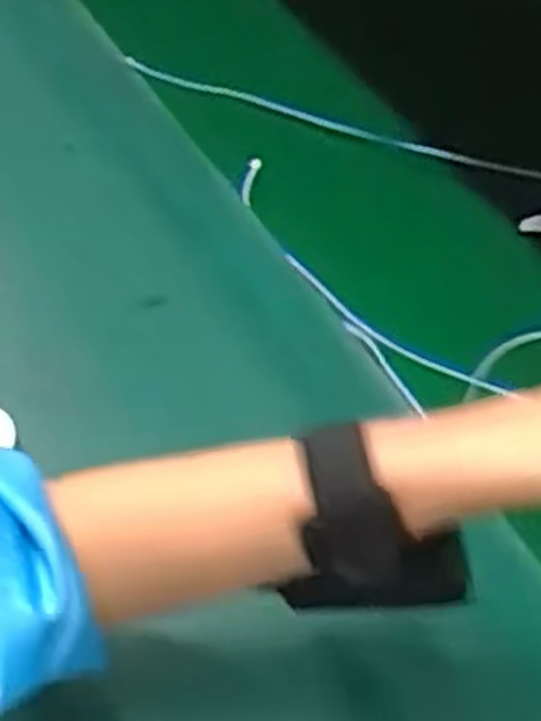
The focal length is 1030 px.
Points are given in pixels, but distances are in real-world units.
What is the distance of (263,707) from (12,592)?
16.9cm

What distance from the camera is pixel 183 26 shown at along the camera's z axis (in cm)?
128.5

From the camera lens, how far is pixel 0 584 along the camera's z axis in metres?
0.317

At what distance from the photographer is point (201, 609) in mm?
457

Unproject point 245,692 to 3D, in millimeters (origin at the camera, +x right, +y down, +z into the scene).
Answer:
(-11, 148, 448)

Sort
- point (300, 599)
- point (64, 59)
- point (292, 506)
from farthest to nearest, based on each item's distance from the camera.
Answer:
point (64, 59), point (300, 599), point (292, 506)

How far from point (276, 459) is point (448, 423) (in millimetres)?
61

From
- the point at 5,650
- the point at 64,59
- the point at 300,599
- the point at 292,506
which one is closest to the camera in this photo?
the point at 5,650

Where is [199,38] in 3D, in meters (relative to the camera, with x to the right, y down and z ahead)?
(-0.088, -0.380, 1.296)

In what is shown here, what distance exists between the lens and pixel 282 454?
37.3 centimetres

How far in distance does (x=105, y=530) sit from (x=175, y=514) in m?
0.027

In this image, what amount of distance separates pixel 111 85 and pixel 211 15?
579 mm

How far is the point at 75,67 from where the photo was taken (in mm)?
746

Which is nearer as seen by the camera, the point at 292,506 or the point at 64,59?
the point at 292,506

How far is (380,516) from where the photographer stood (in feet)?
1.156

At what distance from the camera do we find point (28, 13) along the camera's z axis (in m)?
0.800

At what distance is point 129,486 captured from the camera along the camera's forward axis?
14.51 inches

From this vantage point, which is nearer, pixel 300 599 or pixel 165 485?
pixel 165 485

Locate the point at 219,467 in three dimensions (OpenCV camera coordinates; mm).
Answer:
(-19, 39, 373)

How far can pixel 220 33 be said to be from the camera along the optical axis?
1.282 meters

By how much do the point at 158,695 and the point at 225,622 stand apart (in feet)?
0.148

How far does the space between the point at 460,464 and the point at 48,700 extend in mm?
226
